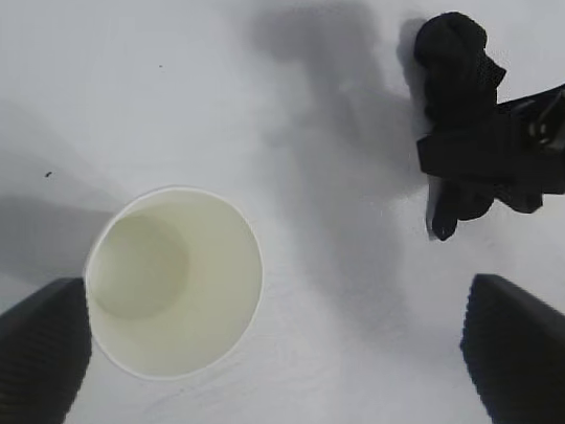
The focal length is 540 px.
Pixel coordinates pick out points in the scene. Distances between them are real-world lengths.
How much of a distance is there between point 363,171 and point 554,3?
0.237 meters

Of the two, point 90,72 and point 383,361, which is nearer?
point 90,72

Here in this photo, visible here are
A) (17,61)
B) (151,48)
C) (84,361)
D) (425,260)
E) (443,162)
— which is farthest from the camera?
(425,260)

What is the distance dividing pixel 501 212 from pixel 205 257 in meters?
0.240

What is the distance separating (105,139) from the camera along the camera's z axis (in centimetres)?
27.7

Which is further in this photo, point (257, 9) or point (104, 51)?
point (257, 9)

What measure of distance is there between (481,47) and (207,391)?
27.5 centimetres

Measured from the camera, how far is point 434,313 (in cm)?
37.5

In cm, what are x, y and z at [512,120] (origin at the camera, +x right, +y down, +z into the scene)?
(11.9, -4.7, 28.0)

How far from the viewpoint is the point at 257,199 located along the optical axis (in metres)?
0.316

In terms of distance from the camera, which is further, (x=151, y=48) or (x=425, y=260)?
(x=425, y=260)

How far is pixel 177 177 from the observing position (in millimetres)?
294

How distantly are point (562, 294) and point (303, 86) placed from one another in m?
0.272

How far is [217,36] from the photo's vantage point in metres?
0.307

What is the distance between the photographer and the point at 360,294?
0.347 metres

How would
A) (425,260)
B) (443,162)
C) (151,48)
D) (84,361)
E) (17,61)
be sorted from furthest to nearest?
(425,260)
(443,162)
(151,48)
(17,61)
(84,361)

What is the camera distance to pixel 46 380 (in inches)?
4.08

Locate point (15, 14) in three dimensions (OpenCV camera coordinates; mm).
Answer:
(-130, -96, 260)

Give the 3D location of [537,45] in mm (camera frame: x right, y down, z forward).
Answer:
(203, -133, 427)

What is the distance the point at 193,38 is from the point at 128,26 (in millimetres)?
36

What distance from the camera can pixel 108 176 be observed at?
0.910 feet

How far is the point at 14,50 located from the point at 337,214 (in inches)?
7.87

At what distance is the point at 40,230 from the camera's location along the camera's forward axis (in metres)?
0.262
